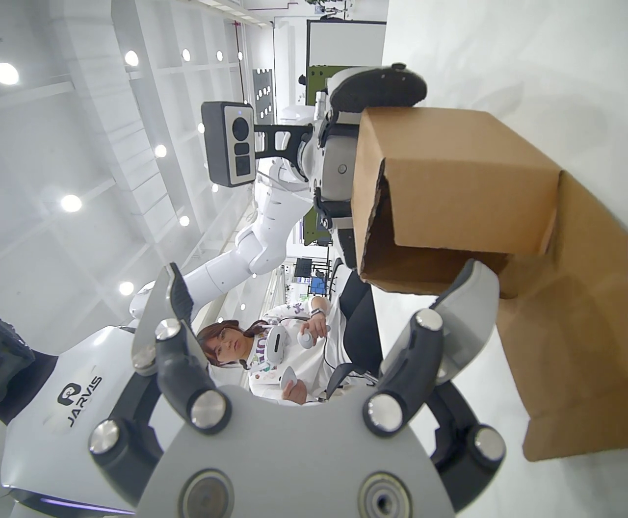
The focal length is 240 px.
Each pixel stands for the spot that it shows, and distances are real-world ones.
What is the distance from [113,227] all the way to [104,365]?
4.86m

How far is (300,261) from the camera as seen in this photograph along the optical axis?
5681mm

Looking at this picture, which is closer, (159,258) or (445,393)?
(445,393)

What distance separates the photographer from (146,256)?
447.3 centimetres

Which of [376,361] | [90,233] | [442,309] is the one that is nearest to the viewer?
[442,309]

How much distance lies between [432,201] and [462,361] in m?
0.06

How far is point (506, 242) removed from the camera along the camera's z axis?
9.7cm

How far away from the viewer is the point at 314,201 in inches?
8.36

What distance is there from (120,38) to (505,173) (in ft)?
19.58

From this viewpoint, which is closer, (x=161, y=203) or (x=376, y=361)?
(x=376, y=361)

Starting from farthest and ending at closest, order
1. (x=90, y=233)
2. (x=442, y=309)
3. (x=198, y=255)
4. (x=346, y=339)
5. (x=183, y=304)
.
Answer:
(x=198, y=255) > (x=90, y=233) > (x=346, y=339) > (x=183, y=304) > (x=442, y=309)

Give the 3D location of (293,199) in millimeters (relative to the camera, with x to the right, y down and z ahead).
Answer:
(-29, -77, 397)

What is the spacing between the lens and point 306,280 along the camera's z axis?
5.67 meters

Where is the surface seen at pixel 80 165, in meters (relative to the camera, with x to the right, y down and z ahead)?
(-3.663, -1.253, 3.460)

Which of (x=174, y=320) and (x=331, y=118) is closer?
(x=174, y=320)

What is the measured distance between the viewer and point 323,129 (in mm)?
179

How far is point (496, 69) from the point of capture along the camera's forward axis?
0.433 ft

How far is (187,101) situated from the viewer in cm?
473.7

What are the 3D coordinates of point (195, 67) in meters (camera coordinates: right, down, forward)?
(-2.407, -3.712, 4.691)

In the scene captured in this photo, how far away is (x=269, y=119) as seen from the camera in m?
6.20

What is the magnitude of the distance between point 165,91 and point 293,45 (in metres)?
2.89

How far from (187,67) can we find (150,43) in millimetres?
783

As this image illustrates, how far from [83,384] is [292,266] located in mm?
5612
